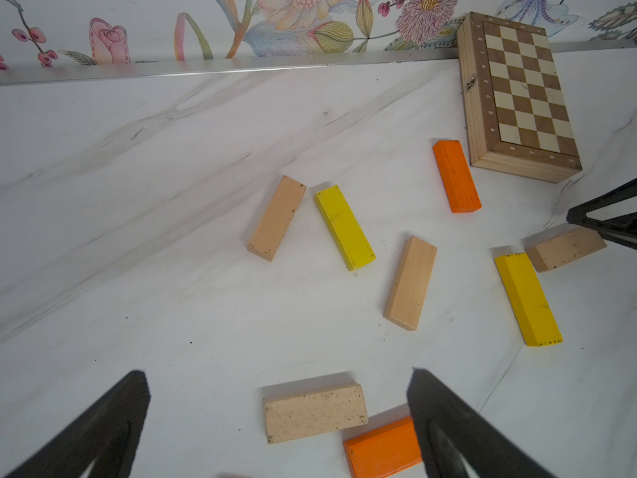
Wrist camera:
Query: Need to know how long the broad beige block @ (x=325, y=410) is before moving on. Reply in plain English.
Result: The estimated length of the broad beige block @ (x=325, y=410) is 0.087m.
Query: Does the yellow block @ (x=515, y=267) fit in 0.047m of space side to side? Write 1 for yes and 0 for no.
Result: 1
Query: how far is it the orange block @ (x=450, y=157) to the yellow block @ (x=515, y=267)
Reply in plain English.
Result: From the orange block @ (x=450, y=157) to the yellow block @ (x=515, y=267) it is 0.136m.
